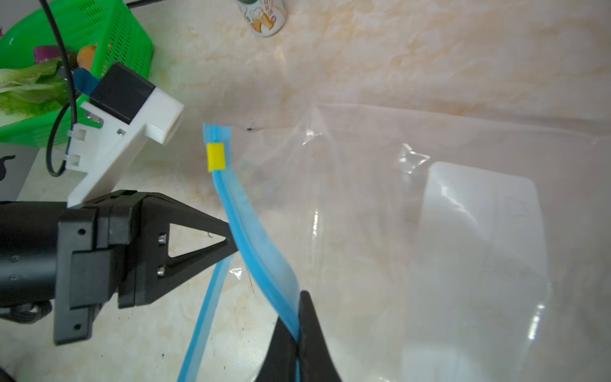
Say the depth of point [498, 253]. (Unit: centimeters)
19.2

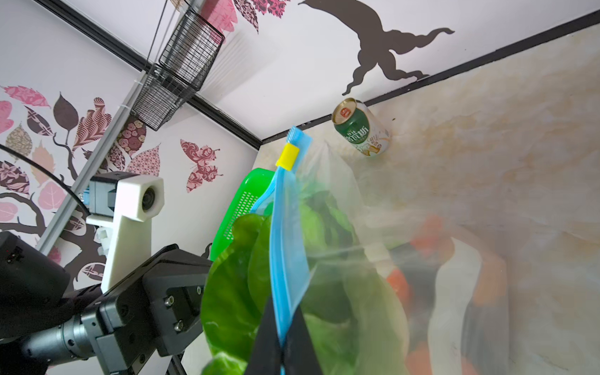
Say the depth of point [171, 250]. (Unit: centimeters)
22.4

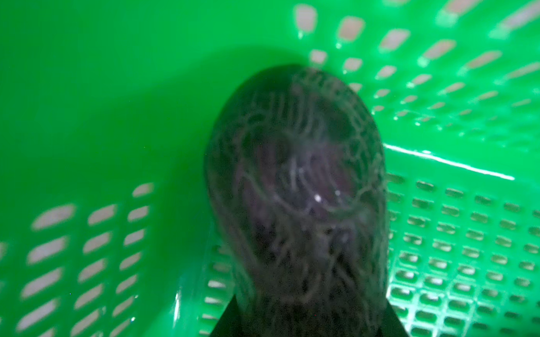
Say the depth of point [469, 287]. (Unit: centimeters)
9.7

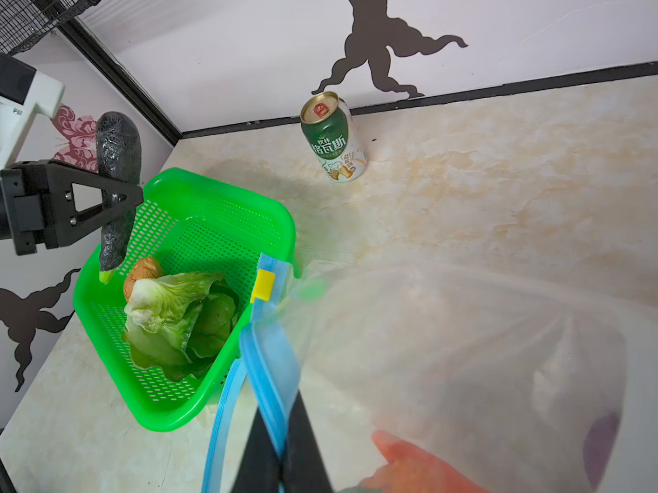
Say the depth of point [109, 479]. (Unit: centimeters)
39.3

